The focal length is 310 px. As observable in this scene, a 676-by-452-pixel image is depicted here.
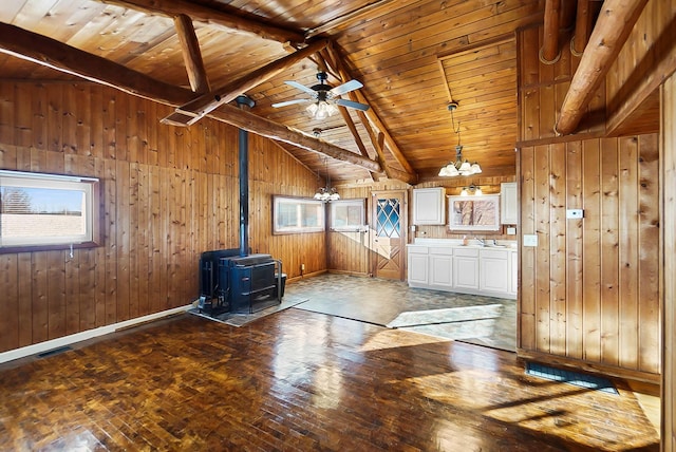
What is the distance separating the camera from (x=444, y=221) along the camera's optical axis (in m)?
6.89

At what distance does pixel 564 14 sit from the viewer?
2.99 m

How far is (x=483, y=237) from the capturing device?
6602mm

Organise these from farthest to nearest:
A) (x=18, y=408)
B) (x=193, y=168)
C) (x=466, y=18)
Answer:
(x=193, y=168) > (x=466, y=18) > (x=18, y=408)

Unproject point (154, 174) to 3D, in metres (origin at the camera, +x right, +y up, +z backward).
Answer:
(-2.76, 0.77, -4.60)

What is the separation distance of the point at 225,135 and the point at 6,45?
3727mm

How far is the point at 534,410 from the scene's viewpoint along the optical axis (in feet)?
7.88

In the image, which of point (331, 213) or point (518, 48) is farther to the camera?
point (331, 213)

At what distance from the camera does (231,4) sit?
9.70 ft

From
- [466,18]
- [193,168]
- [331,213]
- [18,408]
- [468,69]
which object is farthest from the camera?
[331,213]

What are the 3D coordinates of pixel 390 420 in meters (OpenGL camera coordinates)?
(0.39, -1.46, -2.28)

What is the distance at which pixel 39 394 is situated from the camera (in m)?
2.64

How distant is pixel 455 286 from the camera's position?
620 cm

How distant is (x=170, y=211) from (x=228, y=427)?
3.61 m

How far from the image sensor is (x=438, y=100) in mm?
4957

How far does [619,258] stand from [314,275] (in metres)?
6.37

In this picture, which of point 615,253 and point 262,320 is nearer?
point 615,253

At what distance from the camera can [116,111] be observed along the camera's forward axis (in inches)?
164

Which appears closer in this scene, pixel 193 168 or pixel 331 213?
pixel 193 168

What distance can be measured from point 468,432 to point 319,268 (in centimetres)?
655

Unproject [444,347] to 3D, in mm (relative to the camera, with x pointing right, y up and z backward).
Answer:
(1243, -1429, -3574)

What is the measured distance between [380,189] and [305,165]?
2053mm

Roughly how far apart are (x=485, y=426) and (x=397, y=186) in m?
6.03
